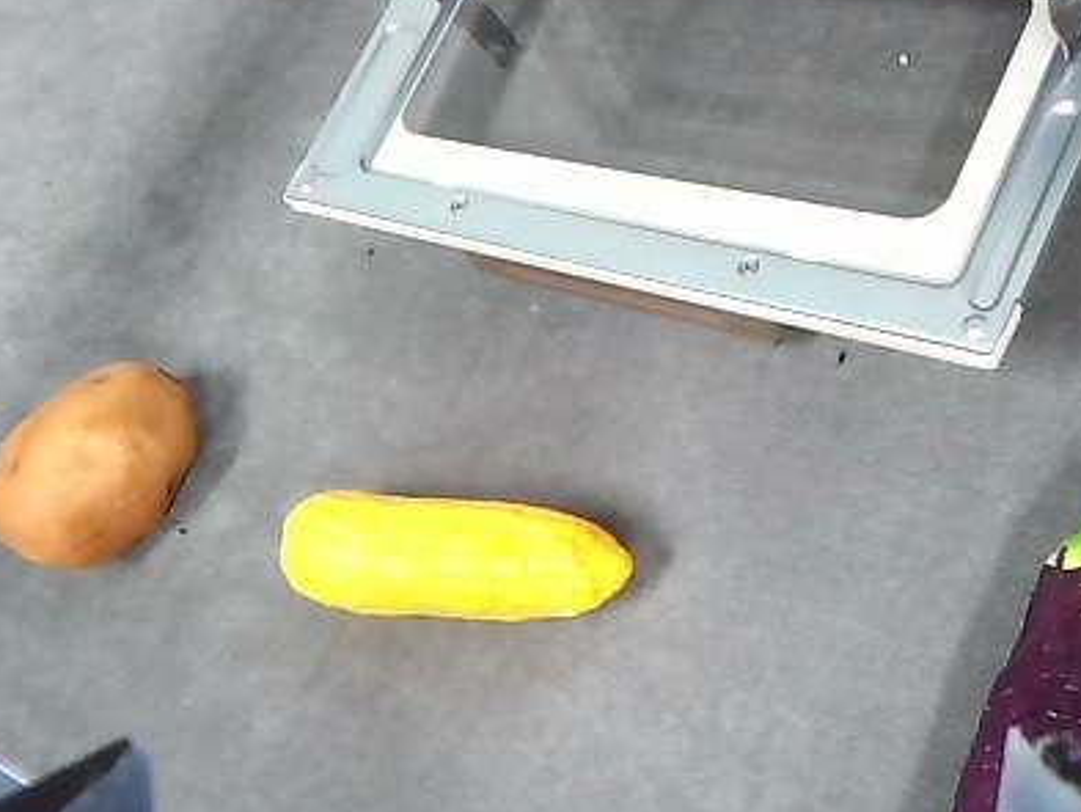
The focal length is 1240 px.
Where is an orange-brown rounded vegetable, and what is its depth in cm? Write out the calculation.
Location: (86, 477)
Endpoints: (14, 547), (179, 381)
Size in pixels = √((179 - 14)² + (547 - 381)²) = 234 px
True size ≈ 9.2 cm
Distance = focal length · true size / size in pixels = 1240 · 9.2 / 234 = 48.8 cm
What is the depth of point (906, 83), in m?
0.448
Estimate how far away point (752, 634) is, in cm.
40.3
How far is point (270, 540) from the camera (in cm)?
49.8
